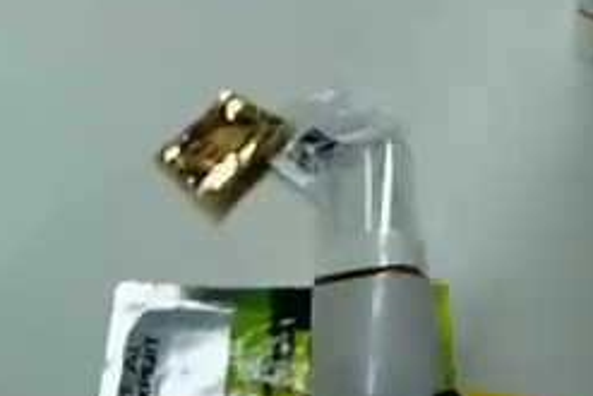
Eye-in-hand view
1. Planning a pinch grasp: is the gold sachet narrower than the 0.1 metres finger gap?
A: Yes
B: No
A: Yes
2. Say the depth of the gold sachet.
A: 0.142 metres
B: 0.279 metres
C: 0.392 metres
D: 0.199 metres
B: 0.279 metres
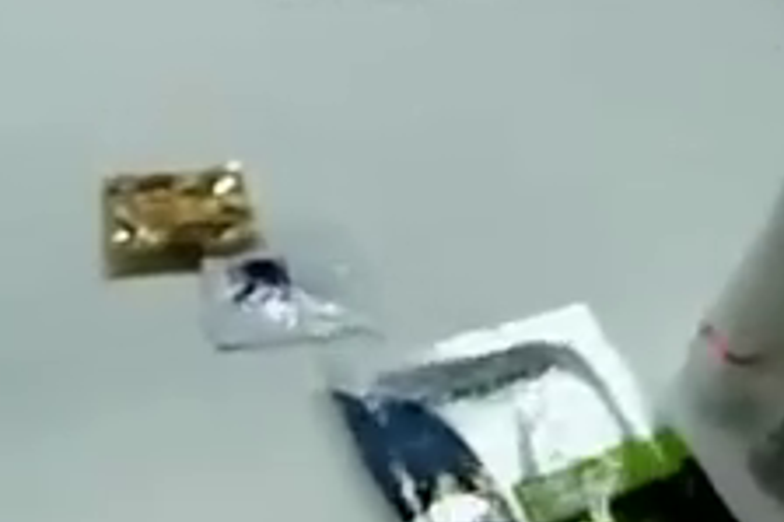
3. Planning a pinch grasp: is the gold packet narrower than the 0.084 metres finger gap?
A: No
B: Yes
B: Yes
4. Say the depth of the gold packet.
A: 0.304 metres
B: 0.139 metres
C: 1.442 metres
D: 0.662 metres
A: 0.304 metres
